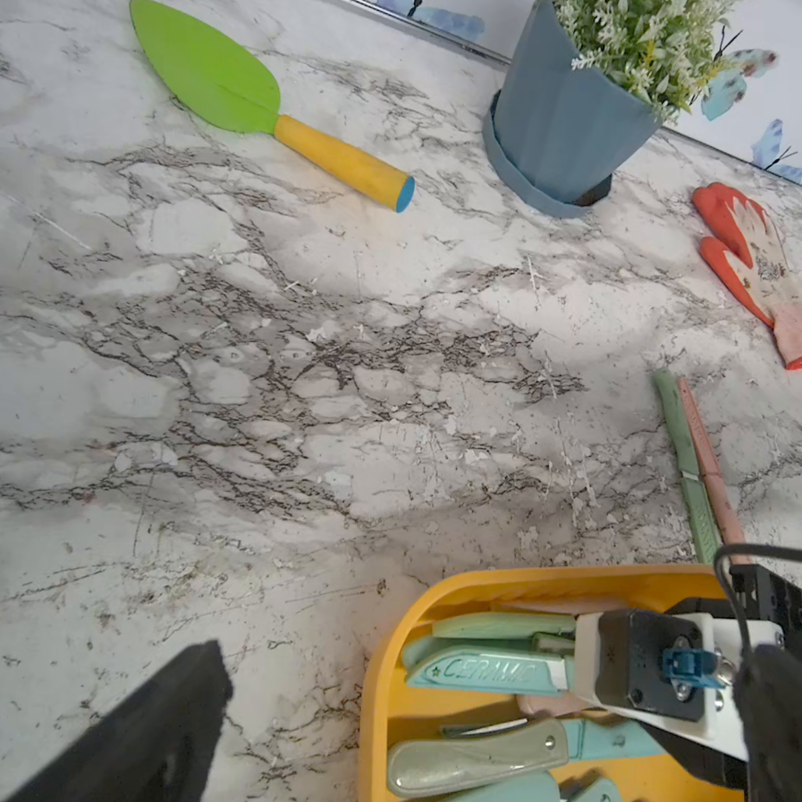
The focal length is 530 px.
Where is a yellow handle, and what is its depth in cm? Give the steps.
Pixel: (332, 154)
Edges: (276, 125), (410, 197)
Size in the image = √((410 - 276)² + (197 - 125)²) = 152 px
Actual size ≈ 10.8 cm
Depth = focal length × actual size / size in the image = 530 × 10.8 / 152 = 37.7 cm
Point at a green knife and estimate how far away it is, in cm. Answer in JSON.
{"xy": [446, 764], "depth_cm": 24.9}
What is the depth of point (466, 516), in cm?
32.3
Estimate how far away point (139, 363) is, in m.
0.277
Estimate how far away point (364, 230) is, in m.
0.376
